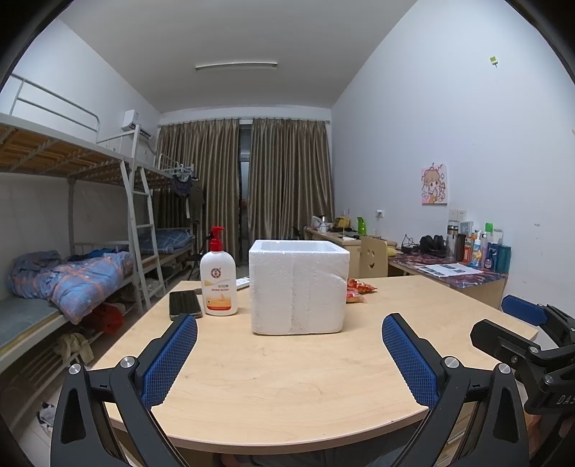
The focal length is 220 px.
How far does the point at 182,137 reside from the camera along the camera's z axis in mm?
3406

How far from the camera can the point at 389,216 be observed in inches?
81.17

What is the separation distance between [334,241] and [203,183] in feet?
8.71

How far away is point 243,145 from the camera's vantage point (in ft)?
12.22

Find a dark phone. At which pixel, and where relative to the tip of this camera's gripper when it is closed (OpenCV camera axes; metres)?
(185,304), offset (-0.251, 0.097, 0.355)

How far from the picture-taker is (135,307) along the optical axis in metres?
1.76

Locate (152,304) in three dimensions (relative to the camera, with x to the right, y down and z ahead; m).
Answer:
(-1.475, 0.589, 2.024)

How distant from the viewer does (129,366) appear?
0.197ft

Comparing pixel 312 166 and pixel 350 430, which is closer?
pixel 350 430

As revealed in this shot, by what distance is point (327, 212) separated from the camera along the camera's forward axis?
3.88 meters

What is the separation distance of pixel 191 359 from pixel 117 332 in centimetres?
168.3

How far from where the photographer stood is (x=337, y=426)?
18.5 cm

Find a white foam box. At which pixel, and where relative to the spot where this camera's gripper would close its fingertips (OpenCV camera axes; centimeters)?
(298, 286), offset (1.7, 2.8, 24.8)

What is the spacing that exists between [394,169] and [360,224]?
0.92 m

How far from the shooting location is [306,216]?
3877 millimetres

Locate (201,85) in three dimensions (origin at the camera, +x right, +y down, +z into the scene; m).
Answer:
(-1.422, -2.662, 2.635)

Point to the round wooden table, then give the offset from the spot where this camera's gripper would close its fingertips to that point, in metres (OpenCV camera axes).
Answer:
(288,377), offset (-0.001, 0.148, 0.148)

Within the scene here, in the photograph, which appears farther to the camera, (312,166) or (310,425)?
(312,166)

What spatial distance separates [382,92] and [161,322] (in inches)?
108.02

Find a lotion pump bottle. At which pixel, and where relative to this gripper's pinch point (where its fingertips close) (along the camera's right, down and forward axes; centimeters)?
(218,278), offset (-14.9, 2.7, 32.0)

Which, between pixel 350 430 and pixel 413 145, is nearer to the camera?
pixel 350 430
